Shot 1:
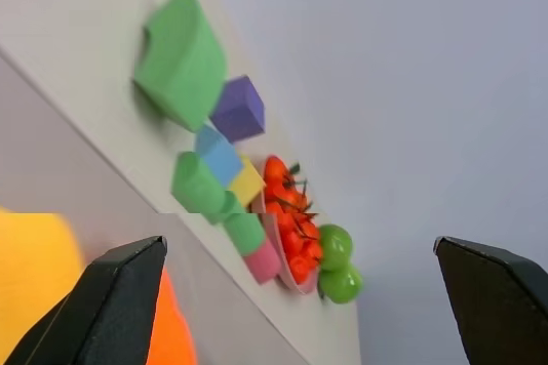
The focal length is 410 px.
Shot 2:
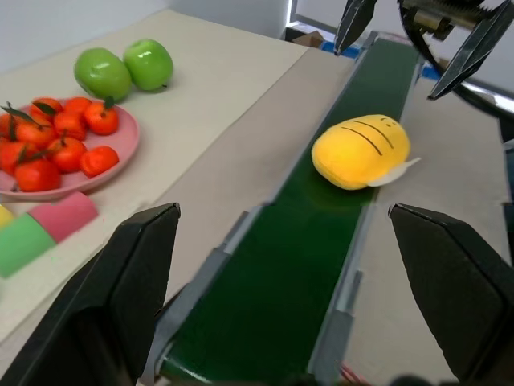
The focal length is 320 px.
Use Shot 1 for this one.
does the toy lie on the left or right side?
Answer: Left
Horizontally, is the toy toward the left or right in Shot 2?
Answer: Right
